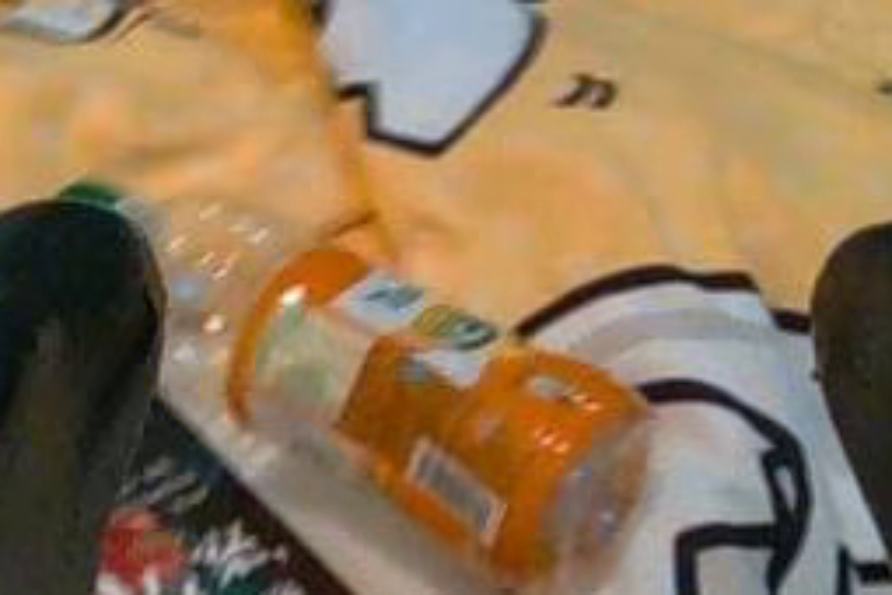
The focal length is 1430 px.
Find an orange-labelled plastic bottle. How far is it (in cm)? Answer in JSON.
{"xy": [512, 446], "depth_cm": 31.9}
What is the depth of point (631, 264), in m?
0.391
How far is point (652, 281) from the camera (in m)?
0.386
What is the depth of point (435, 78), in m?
0.460
